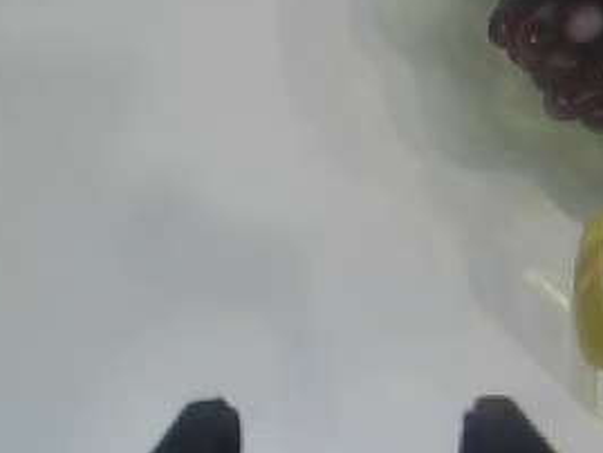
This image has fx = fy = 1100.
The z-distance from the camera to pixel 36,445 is 54 centimeters.
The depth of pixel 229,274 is 55 centimeters.
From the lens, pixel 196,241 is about 55 centimeters away.
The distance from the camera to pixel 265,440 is 52 centimeters.
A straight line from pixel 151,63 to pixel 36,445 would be 20 centimeters long.
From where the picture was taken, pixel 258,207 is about 55 centimeters away.
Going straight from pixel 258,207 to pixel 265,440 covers 11 centimeters.
